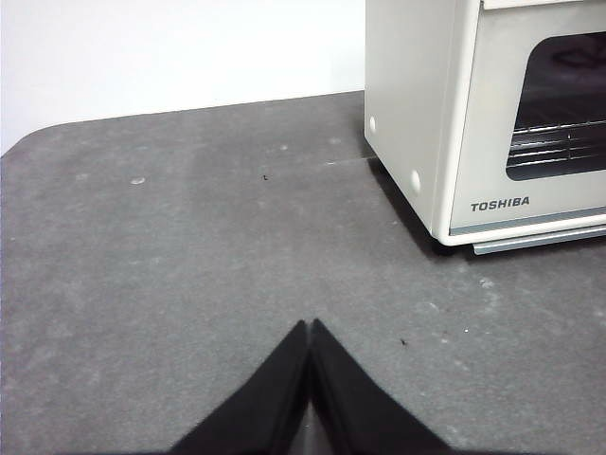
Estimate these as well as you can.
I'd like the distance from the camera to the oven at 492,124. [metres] 0.254 m.
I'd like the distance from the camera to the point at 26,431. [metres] 0.235 m.
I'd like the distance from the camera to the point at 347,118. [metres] 0.607 m.
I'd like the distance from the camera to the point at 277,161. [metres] 0.508 m.
